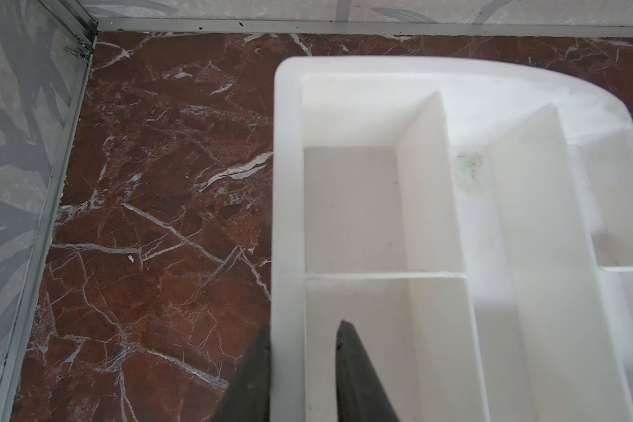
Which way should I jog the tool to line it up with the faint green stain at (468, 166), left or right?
Right.
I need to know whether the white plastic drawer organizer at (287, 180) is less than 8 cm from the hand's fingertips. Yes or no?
Yes.
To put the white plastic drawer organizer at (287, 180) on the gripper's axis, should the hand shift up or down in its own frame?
Up.
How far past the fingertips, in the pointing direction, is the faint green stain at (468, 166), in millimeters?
84 mm.
